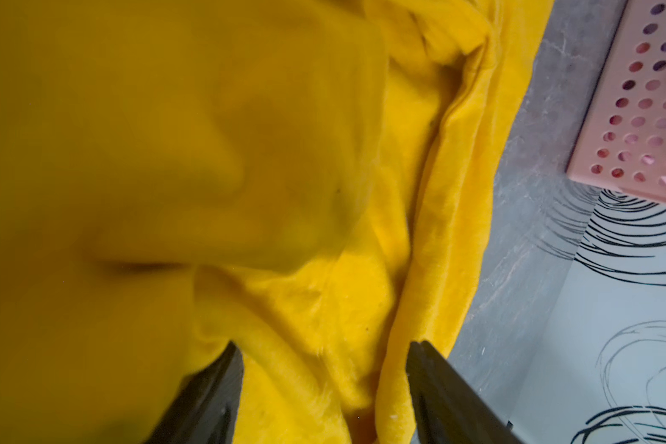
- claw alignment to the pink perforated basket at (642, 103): 28.5 cm right and 3.9 cm up
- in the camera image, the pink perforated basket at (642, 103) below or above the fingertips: above
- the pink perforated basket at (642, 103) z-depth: 25.4 cm
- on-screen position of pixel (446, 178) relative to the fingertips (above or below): above
